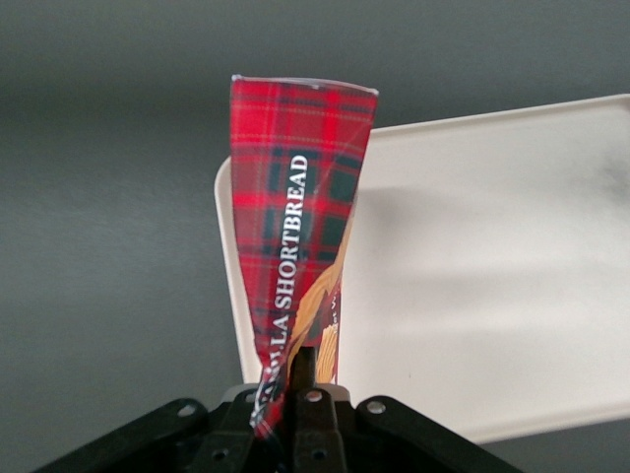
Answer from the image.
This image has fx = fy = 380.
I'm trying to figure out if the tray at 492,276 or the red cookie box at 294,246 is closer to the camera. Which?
red cookie box
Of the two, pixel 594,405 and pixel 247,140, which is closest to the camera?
pixel 247,140
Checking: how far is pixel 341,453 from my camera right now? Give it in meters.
0.085
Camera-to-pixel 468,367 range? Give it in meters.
0.315
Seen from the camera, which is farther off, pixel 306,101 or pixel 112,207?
pixel 112,207
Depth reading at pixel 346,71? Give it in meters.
0.317
